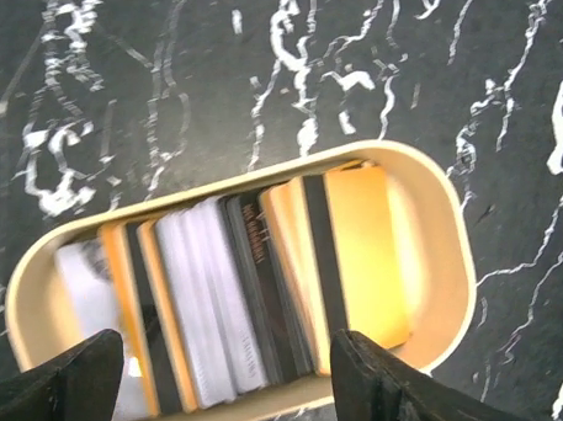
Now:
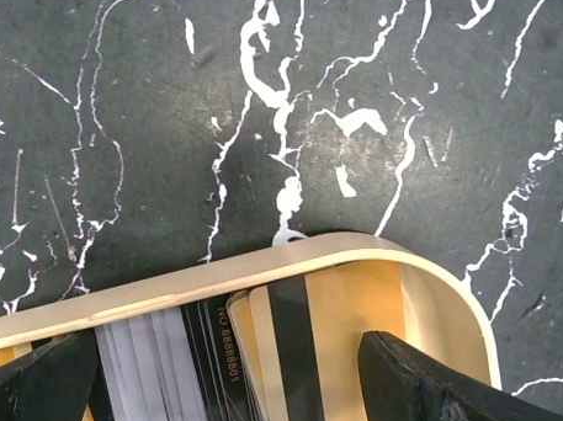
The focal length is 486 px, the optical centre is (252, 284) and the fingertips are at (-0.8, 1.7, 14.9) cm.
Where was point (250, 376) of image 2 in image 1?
[276, 251]
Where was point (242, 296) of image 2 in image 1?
[268, 190]
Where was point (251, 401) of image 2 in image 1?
[278, 274]
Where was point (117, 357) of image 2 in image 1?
[174, 240]
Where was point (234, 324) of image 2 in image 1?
[263, 211]
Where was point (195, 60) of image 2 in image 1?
[240, 38]
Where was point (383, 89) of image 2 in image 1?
[369, 58]
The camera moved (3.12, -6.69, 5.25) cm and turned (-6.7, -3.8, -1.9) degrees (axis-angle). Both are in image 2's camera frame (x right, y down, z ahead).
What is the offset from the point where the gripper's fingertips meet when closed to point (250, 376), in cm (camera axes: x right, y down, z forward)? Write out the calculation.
Match in image 1: (276, 251)
Lens distortion: small
Without the rotation = (276, 251) rotated by (6.7, 3.8, 1.9) degrees = (311, 194)
Parallax in y = 194 - 376 = -182 px
Pixels from centre = 194 - 284 = -90 px
Depth = (focal length * move down - pixels from centre * move ahead) / parallax = (486 * (-6.69) - (-90) * 5.25) / (-182) = (-3251.34 - (-472.5)) / (-182) = -2778.84 / (-182) = 15.3 cm
Right of the camera = (x - centre x) * depth / focal length = (250 - 252) * 15.3 / 486 = -0.1 cm
Down from the camera = (y - centre y) * depth / focal length = (376 - 284) * 15.3 / 486 = 2.9 cm
Offset = (right, down, depth) - fingertips = (-0.1, 2.9, 15.3) - (-0.8, 1.7, 14.9) = (0.7, 1.2, 0.4) cm
Between the fingers? maybe
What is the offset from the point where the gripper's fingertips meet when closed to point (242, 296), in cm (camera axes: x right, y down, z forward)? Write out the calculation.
Match in image 1: (268, 190)
Lens distortion: small
Without the rotation = (268, 190) rotated by (6.7, 3.8, 1.9) degrees = (306, 130)
Parallax in y = 130 - 296 = -166 px
Pixels from centre = 130 - 284 = -154 px
Depth = (focal length * move down - pixels from centre * move ahead) / parallax = (486 * (-6.69) - (-154) * 5.25) / (-166) = (-3251.34 - (-808.5)) / (-166) = -2442.84 / (-166) = 14.7 cm
Right of the camera = (x - centre x) * depth / focal length = (242 - 252) * 14.7 / 486 = -0.3 cm
Down from the camera = (y - centre y) * depth / focal length = (296 - 284) * 14.7 / 486 = 0.4 cm
Offset = (right, down, depth) - fingertips = (-0.3, 0.4, 14.7) - (-0.8, 1.7, 14.9) = (0.5, -1.3, -0.2) cm
Between the fingers? maybe
